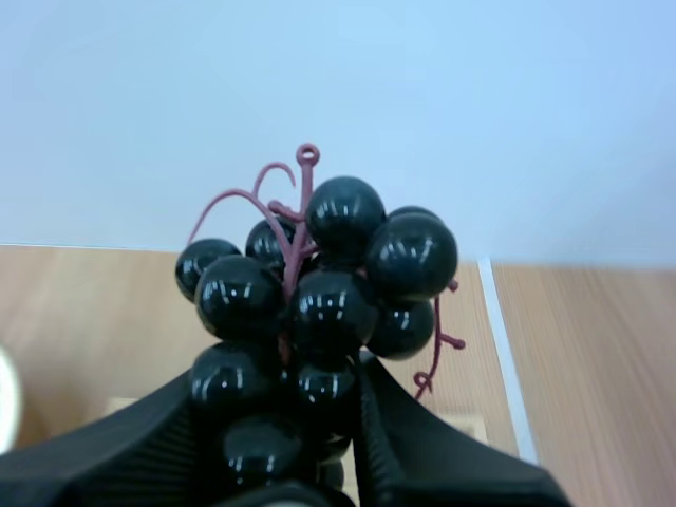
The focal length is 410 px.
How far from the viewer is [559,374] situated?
32.1cm

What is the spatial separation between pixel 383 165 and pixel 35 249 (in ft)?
1.127

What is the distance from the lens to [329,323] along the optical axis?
0.088 m

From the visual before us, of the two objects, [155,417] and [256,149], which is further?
[256,149]

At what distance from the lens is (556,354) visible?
0.331m

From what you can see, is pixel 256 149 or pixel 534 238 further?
pixel 534 238

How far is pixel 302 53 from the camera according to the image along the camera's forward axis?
0.235m

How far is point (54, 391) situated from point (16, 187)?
16.8 cm

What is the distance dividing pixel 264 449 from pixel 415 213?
2.33 inches

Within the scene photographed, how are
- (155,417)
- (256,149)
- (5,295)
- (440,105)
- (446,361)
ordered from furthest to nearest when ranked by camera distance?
(5,295)
(446,361)
(256,149)
(440,105)
(155,417)

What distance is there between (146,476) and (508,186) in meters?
0.308

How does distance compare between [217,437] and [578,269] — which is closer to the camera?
[217,437]

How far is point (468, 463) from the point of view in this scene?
0.054m

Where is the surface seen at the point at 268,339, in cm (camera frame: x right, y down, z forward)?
(-1.7, 2.0, 9.8)

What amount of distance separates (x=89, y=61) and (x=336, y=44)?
149 mm

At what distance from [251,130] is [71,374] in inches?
9.31

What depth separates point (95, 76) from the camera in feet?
0.822

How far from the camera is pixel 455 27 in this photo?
0.221m

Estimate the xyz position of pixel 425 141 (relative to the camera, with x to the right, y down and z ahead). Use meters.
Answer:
(0.058, -0.080, 0.281)

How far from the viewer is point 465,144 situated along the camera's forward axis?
28.3 centimetres

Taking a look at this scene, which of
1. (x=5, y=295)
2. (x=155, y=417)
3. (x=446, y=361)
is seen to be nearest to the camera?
(x=155, y=417)

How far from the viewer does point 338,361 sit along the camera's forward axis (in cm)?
9.6

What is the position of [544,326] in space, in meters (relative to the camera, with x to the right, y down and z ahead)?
(0.173, 0.059, 0.346)
